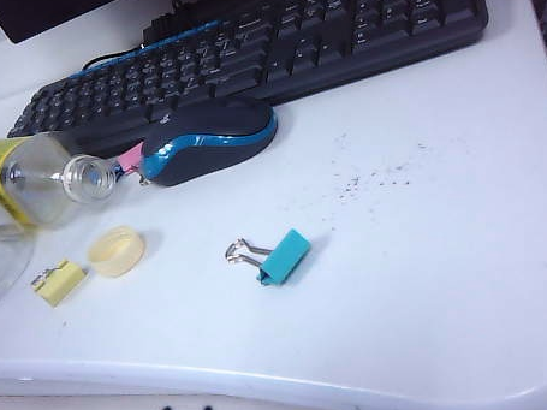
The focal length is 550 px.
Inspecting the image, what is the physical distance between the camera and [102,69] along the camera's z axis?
0.53 meters

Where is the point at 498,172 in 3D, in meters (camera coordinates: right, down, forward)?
(0.100, -0.014, 0.250)

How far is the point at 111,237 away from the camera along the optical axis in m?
0.32

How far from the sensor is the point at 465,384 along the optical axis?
0.18 m

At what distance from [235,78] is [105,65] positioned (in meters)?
0.20

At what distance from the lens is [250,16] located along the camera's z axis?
0.47 metres

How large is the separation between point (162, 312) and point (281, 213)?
8.0cm

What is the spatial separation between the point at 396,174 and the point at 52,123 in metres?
0.35

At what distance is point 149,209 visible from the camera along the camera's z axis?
0.35 meters

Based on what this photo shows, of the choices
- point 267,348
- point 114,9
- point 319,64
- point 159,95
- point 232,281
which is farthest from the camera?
point 114,9

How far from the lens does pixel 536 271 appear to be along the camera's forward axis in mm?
204

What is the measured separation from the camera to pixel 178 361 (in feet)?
0.79

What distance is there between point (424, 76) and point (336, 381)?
0.684 feet

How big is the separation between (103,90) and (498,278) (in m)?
0.40

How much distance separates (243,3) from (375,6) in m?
0.19

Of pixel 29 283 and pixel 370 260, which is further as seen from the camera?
pixel 29 283

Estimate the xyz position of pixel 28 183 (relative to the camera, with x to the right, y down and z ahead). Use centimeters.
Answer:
(-16.7, -1.5, 36.5)

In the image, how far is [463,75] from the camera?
1.057ft

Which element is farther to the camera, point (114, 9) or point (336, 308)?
point (114, 9)

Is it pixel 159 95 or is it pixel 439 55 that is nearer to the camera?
pixel 439 55

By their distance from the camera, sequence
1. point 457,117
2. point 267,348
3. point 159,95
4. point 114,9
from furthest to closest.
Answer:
point 114,9 > point 159,95 > point 457,117 > point 267,348

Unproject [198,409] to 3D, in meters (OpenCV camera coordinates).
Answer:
(-0.039, 0.106, 0.283)

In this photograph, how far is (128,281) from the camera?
0.30 metres
